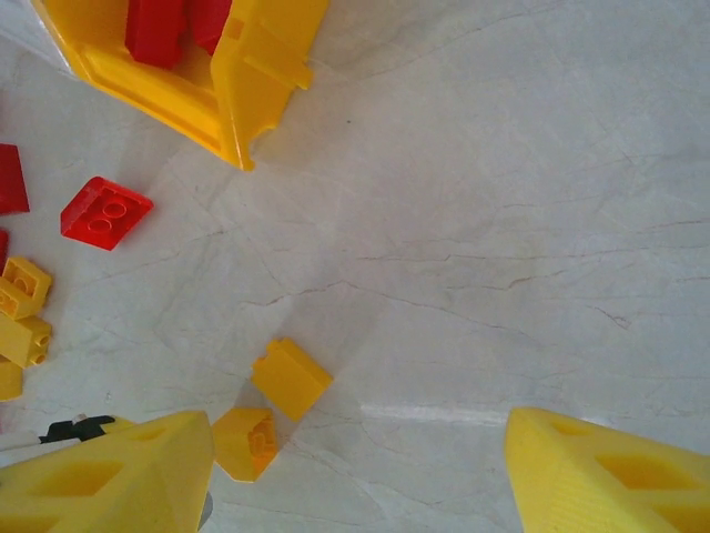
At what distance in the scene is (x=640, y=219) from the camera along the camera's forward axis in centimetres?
20.4

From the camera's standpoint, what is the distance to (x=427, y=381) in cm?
24.5

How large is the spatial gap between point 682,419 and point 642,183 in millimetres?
116

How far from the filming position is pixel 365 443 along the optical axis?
261mm

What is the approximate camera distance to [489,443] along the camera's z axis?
0.786ft

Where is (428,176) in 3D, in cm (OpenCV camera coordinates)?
(4.1, -4.8, 22.9)

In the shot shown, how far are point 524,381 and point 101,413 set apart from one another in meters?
0.295

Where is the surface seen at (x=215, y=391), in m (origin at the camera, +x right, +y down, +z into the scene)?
(-0.089, 0.082, 0.288)

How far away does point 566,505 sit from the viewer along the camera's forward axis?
68mm

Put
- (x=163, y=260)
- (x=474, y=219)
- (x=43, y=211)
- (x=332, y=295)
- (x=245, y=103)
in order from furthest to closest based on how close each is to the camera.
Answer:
(x=43, y=211) > (x=163, y=260) > (x=332, y=295) > (x=474, y=219) > (x=245, y=103)

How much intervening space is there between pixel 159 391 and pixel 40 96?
0.218 metres

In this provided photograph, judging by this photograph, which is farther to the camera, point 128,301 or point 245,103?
point 128,301

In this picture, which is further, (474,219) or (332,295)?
(332,295)

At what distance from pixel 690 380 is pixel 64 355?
39.4 cm

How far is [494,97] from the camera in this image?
0.214 meters

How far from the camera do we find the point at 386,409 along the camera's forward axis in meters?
0.254

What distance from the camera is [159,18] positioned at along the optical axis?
0.721ft
